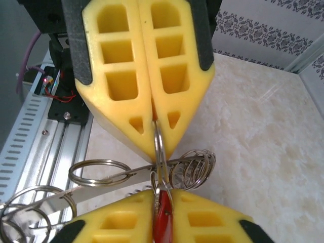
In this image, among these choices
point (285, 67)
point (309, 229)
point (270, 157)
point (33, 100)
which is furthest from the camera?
point (285, 67)

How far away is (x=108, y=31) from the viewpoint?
75 millimetres

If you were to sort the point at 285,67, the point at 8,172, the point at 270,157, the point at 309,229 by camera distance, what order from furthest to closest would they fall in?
the point at 285,67
the point at 270,157
the point at 309,229
the point at 8,172

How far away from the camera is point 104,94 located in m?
0.07

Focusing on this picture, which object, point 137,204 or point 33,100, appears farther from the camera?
point 33,100

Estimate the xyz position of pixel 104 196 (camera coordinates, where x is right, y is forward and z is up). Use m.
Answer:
(-0.096, 0.331, -0.122)

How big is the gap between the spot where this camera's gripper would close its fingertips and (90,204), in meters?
0.27

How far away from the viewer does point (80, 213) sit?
0.31m

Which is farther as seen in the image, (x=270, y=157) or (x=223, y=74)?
(x=223, y=74)

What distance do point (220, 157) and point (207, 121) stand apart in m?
0.10

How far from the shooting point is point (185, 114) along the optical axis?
71 millimetres

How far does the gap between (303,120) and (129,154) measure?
55.7 centimetres

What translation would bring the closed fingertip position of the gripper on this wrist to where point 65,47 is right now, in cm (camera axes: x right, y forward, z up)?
(-14.6, 20.5, 15.1)

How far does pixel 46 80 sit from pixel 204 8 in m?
0.43

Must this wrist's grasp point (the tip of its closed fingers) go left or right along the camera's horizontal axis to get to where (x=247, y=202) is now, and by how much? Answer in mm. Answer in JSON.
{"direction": "right", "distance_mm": 174}

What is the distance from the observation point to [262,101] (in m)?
0.60

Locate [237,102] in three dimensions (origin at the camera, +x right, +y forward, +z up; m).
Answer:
(0.215, 0.565, 0.062)

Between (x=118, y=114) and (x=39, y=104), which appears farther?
(x=39, y=104)

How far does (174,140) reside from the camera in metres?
0.07

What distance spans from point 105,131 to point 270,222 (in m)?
0.38

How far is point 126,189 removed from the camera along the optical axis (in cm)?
34.7

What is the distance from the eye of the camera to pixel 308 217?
42.8cm

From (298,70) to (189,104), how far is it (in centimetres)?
93.6

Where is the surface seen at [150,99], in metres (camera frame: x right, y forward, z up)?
(-0.004, 0.070, 0.008)

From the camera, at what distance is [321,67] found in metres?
0.73

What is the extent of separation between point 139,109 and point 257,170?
1.512 feet

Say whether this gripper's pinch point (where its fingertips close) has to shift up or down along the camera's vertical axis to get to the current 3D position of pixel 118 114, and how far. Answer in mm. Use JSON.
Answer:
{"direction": "up", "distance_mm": 39}
